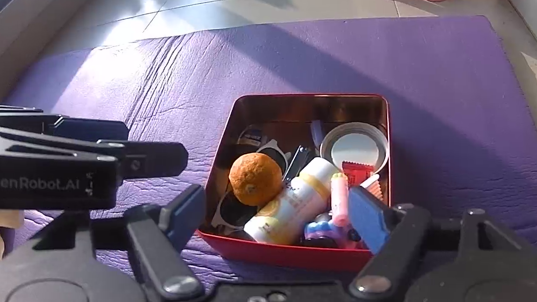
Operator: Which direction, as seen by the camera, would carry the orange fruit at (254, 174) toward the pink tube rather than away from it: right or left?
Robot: Right.
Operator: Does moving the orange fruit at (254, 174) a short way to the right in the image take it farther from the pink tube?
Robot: No.
